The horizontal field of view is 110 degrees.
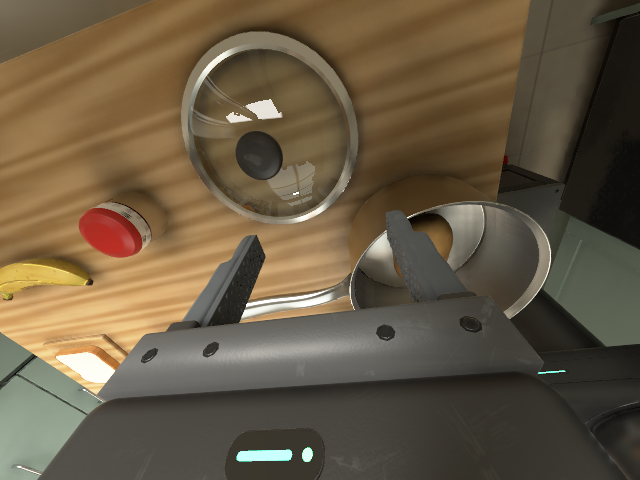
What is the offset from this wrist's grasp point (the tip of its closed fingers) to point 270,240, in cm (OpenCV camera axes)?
(-6.8, 0.3, 15.2)

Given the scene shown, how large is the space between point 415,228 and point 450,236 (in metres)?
0.04

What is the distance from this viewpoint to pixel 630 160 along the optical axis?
668mm

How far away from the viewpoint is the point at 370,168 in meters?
0.25

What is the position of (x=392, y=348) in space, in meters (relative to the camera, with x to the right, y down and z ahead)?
(0.018, 0.027, 0.055)

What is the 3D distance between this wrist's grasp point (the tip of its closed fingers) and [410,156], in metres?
0.16

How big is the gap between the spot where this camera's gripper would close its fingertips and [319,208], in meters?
0.12

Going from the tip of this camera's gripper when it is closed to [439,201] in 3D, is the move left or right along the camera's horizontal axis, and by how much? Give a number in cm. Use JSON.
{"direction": "right", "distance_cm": 9.7}

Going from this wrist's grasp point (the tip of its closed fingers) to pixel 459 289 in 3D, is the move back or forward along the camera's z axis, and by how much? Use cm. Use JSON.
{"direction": "back", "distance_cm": 7.4}

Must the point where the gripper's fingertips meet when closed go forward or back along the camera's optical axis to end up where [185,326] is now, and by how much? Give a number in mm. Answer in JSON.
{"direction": "back", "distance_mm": 65}

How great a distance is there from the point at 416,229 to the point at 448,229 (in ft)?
0.10

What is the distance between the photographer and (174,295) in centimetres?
37.3

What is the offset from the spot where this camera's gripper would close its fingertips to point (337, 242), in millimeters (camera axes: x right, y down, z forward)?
(23, 6, 149)

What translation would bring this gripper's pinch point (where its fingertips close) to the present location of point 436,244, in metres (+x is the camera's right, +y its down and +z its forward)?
(0.120, 0.007, 0.079)

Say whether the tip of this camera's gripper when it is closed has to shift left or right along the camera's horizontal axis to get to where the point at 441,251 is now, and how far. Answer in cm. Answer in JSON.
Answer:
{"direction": "right", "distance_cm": 12.8}

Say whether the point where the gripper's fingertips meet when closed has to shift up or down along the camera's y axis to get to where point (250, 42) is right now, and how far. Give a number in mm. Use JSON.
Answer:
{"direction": "up", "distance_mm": 161}

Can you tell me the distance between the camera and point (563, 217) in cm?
100.0

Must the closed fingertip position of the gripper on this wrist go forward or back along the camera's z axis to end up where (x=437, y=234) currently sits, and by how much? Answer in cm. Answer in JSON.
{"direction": "forward", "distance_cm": 7.7}

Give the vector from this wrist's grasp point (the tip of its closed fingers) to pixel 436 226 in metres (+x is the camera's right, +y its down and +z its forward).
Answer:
(0.119, -0.011, 0.078)

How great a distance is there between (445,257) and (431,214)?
1.96 inches
